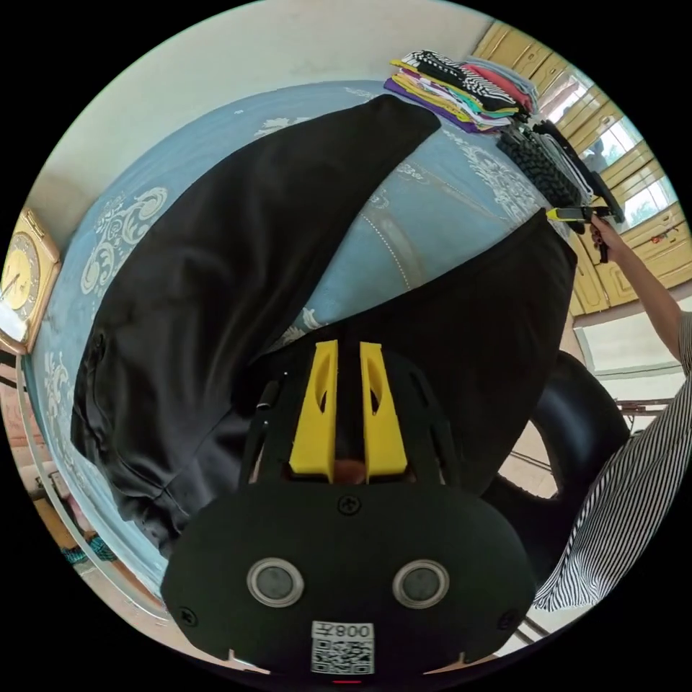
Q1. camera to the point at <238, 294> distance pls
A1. 167 mm

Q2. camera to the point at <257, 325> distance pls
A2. 165 mm

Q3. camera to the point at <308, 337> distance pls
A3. 177 mm

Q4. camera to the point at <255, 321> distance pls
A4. 165 mm

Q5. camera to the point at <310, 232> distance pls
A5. 189 mm

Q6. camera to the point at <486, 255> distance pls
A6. 218 mm

